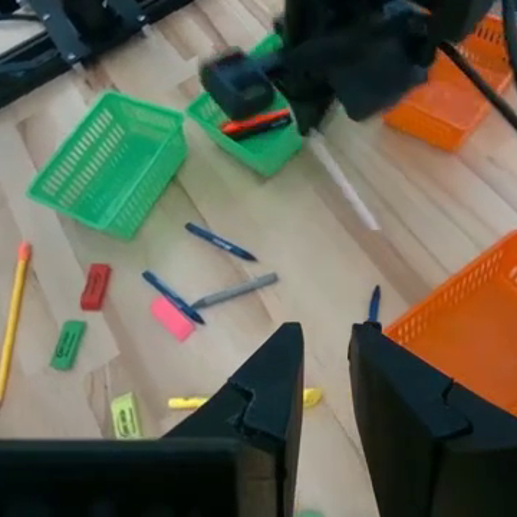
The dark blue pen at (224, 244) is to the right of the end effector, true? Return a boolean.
False

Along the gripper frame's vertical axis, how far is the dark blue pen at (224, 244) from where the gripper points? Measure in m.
0.096 m down

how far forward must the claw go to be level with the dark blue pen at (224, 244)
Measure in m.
0.359 m

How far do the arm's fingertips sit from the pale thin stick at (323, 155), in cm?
43.0 cm

